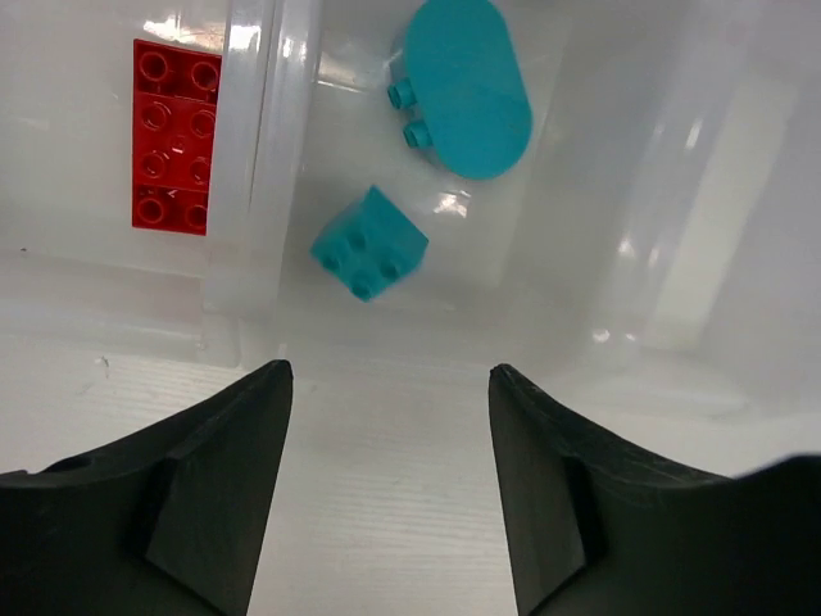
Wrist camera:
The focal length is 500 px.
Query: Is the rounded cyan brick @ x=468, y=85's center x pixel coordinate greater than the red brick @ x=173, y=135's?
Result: yes
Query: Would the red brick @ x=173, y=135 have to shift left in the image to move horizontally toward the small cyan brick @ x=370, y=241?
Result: no
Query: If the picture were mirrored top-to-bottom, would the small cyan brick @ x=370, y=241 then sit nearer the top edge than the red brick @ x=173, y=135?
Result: yes
